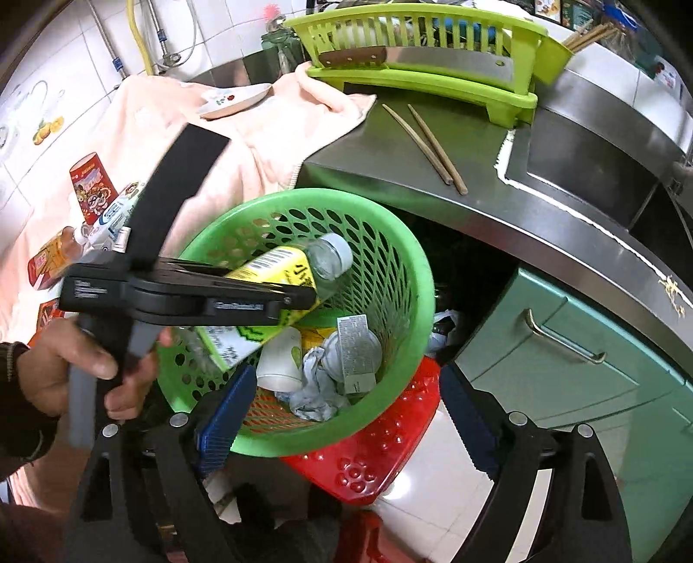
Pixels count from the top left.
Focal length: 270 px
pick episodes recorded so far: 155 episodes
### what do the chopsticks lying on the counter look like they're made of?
Wood, it seems

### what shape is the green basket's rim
Round

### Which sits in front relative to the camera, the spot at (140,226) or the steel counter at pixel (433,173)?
The spot at (140,226).

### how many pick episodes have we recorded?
We've recorded 155 episodes so far.

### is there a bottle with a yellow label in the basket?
Yes, there is

